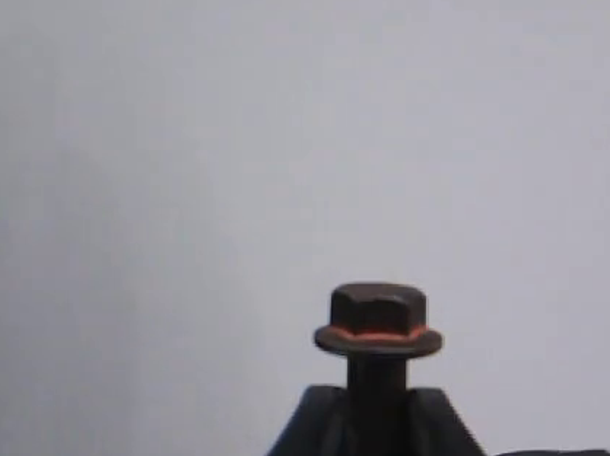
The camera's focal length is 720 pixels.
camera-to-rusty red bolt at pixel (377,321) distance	10.4 centimeters.
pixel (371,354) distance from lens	10.1 centimeters.
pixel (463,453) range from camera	9.1 centimeters.
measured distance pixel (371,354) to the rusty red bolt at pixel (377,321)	0.6 centimeters.
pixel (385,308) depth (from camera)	10.4 centimeters.
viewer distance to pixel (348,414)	10.4 centimeters.
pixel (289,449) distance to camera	9.3 centimeters.
